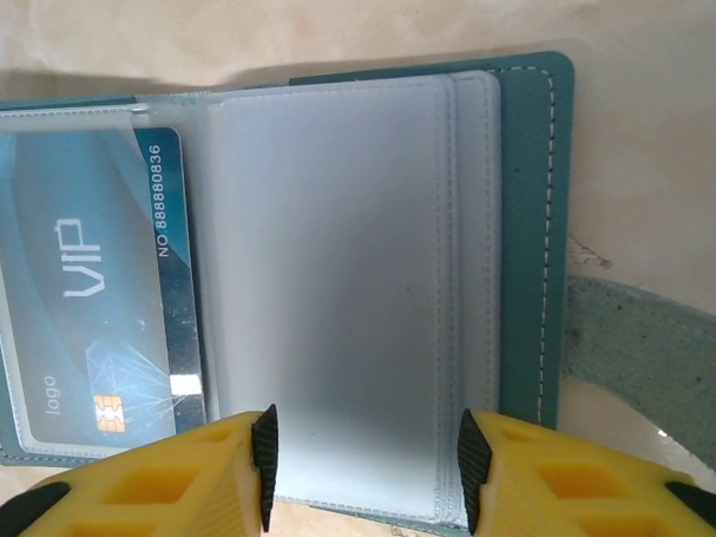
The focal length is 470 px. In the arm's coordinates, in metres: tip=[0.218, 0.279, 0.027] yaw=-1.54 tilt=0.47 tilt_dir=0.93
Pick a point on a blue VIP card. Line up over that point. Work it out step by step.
Blue VIP card: pixel (93, 286)
Going straight down, the gripper lands at: (384, 411)
Offset right in the image ≈ -0.075 m
Offset up in the image ≈ 0.024 m
Image right, in the arm's axes = (cos(yaw), sin(yaw)) = (cos(-1.54), sin(-1.54)) = (0.031, -1.000)
Image up, in the arm's axes = (-sin(yaw), cos(yaw)) = (1.000, 0.031)
Move = offset right × image right + offset up × image up = -0.075 × (0.031, -1.000) + 0.024 × (1.000, 0.031) = (0.022, 0.076) m
New position = tip + move = (0.218, 0.279) + (0.022, 0.076) = (0.240, 0.355) m
Distance to move = √(0.022² + 0.076²) = 0.079 m
Lined up before moving (within 0.02 m)? 0.079 ≥ 0.02, so no
